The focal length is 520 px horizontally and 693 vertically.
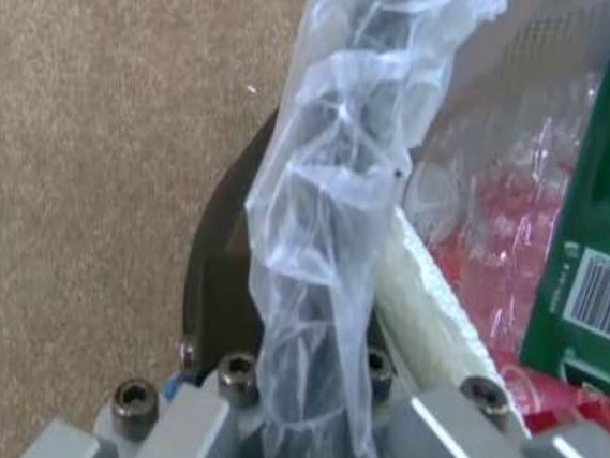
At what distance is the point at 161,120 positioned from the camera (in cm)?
39.9

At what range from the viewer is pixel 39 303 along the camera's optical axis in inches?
13.24

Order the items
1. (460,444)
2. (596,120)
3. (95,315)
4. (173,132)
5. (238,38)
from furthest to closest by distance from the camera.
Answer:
(238,38), (173,132), (95,315), (596,120), (460,444)

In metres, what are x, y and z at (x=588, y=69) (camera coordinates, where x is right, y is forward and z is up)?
(0.101, 0.207, 0.043)

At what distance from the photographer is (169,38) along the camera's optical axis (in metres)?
0.419

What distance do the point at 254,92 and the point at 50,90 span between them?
0.162 metres

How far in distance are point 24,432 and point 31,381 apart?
2.5 centimetres

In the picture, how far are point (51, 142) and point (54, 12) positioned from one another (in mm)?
85

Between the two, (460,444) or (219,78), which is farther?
(219,78)

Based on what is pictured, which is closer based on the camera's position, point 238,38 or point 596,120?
point 596,120

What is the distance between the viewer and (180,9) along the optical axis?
1.406 ft

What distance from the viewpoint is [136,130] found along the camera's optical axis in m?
0.390

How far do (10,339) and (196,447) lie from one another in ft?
1.013

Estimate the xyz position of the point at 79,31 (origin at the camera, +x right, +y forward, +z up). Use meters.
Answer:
(-0.178, 0.393, 0.118)

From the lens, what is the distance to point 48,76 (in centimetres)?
37.6

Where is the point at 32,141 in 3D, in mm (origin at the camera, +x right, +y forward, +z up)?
(-201, 360, 49)

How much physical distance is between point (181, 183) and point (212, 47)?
0.317 ft

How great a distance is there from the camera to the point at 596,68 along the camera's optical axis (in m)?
0.205

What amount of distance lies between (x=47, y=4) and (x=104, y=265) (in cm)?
16.8

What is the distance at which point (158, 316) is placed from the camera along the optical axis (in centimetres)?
36.3

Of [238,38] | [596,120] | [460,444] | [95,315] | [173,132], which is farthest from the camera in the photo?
[238,38]

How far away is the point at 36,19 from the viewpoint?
383 millimetres

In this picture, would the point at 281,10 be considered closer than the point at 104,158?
No
